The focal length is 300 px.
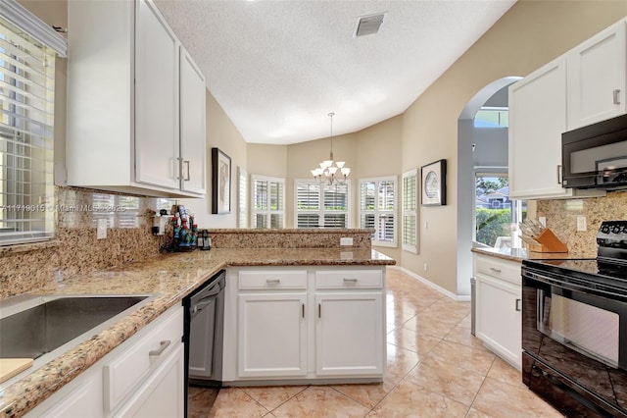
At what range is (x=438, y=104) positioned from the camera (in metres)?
4.53

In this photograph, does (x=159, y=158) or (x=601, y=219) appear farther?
(x=601, y=219)

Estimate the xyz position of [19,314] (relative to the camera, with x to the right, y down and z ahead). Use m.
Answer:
(-1.01, 0.36, 1.03)

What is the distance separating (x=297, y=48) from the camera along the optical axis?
308cm

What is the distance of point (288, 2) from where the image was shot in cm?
239

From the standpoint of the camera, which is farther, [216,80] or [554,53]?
[216,80]

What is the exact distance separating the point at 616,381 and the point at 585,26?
245cm

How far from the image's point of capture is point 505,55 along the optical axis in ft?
10.5

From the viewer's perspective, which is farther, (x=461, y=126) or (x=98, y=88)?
(x=461, y=126)

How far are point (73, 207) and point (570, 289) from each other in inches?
105

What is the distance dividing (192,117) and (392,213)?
4907mm

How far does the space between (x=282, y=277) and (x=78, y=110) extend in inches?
54.3

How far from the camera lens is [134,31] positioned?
1.39m

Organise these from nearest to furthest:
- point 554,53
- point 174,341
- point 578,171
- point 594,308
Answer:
point 174,341 → point 594,308 → point 578,171 → point 554,53

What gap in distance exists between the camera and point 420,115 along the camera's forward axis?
5145 mm

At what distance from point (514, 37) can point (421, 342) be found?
3171 millimetres

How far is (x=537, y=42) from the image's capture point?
2770mm

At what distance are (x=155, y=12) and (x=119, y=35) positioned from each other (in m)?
0.33

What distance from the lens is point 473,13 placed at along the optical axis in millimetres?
3045

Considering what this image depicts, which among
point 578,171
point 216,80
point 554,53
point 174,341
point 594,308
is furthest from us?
point 216,80

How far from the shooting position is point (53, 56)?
134cm

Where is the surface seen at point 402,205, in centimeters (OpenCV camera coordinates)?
(178, -7, 599)

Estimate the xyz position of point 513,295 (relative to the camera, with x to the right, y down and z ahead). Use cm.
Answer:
(147, 64, 220)
